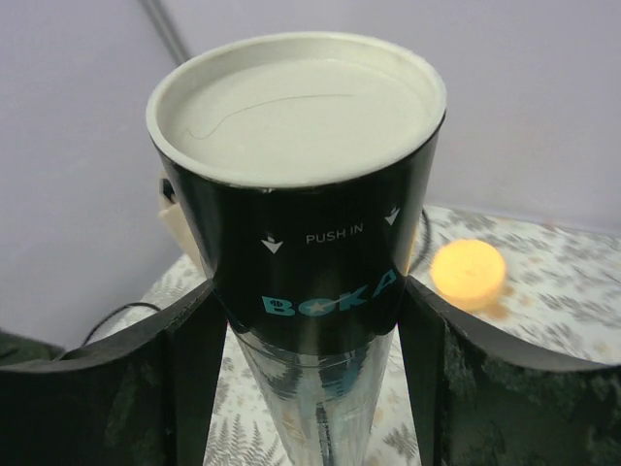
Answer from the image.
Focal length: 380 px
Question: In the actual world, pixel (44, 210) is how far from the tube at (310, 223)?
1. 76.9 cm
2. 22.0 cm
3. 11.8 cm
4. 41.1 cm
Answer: 1

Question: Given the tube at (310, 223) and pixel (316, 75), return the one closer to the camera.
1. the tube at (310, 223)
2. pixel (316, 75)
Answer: 1

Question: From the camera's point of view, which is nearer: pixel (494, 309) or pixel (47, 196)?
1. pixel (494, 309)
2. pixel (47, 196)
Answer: 1

